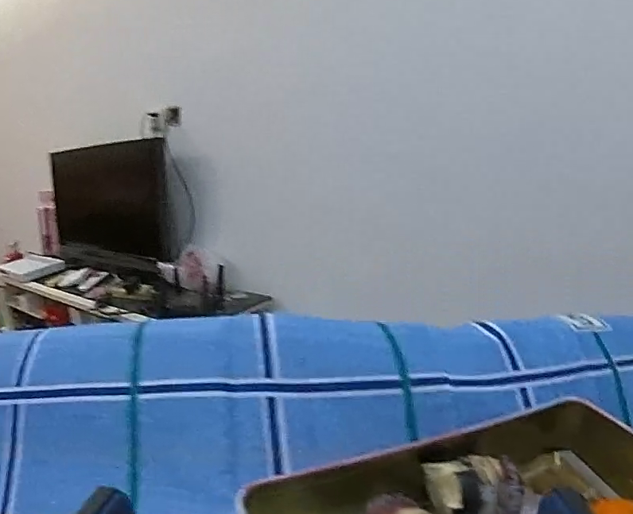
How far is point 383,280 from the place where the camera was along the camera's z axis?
1.39 m

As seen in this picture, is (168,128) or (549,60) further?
(168,128)

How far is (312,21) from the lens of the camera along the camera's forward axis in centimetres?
136.2

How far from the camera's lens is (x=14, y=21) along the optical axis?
2.34 m

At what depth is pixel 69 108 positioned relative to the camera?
2.10 metres

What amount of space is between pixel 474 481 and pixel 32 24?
3043mm

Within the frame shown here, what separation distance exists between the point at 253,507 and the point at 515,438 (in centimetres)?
14.7

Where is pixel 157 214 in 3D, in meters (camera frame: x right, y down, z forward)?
(-0.558, -0.165, 1.654)

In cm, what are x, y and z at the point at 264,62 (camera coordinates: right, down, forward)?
(-16.7, -63.2, 147.4)

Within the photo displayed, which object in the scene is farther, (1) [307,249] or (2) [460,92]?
(1) [307,249]

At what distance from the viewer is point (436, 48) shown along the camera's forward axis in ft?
3.89

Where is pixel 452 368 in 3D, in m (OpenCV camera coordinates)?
(0.083, 0.066, 0.283)

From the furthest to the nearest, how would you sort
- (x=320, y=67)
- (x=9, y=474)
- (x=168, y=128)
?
(x=168, y=128), (x=320, y=67), (x=9, y=474)

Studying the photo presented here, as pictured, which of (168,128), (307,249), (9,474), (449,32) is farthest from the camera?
(168,128)

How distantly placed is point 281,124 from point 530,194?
769 mm

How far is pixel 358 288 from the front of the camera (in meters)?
1.44

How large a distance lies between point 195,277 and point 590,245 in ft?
3.93

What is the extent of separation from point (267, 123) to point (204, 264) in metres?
0.53

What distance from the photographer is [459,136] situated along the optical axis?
1200mm

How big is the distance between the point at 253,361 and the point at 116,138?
1.93 meters

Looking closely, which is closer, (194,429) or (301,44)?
(194,429)

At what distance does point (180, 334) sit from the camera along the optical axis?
28.9cm

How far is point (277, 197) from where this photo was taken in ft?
5.04
